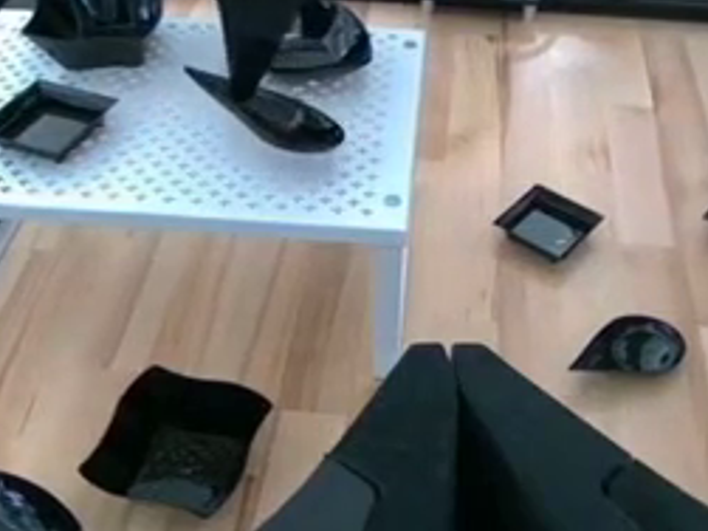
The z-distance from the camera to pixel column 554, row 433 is 80 millimeters.
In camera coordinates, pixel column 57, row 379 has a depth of 601 millimeters.
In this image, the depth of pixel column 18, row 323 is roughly 636 millimeters.
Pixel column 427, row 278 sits 670 millimeters from the camera.
